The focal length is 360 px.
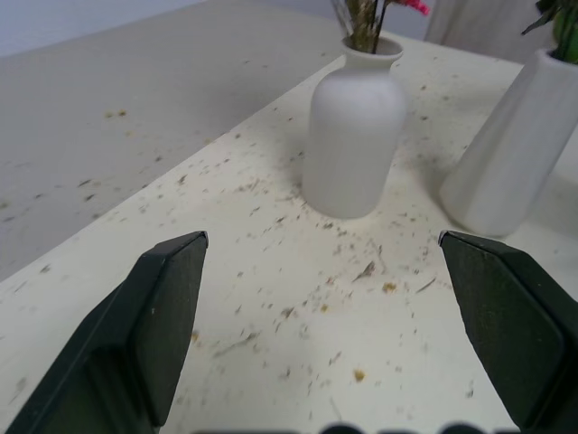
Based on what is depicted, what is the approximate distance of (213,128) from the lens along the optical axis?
41.2 centimetres

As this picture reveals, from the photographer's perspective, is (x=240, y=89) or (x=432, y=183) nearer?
(x=432, y=183)

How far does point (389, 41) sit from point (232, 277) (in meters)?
0.203

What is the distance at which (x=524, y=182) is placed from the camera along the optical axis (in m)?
0.269

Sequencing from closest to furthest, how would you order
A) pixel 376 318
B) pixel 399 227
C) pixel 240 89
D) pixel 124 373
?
pixel 124 373, pixel 376 318, pixel 399 227, pixel 240 89

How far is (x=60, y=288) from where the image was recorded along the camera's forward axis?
0.246 m

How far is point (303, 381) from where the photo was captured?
211mm

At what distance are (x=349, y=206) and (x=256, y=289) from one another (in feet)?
0.348

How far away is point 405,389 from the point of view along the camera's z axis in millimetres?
212

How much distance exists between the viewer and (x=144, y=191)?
324mm

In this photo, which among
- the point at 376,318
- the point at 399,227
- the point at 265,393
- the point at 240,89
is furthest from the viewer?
the point at 240,89

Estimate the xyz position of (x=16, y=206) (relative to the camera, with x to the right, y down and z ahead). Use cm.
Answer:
(-23.2, -1.1, 30.0)

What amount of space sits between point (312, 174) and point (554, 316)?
237 millimetres

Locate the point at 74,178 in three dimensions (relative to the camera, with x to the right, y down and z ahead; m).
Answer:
(-0.201, -0.039, 0.332)

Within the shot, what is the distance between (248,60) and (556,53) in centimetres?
43.4

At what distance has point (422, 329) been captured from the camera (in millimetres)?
240

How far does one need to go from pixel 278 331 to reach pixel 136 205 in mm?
171

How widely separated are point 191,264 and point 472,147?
275mm

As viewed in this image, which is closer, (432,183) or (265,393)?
(265,393)

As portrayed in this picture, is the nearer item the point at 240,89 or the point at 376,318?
the point at 376,318

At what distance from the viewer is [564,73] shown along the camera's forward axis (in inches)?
8.84

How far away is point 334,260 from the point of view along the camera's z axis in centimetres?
27.9

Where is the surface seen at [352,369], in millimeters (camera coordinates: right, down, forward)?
(39, 92, 218)
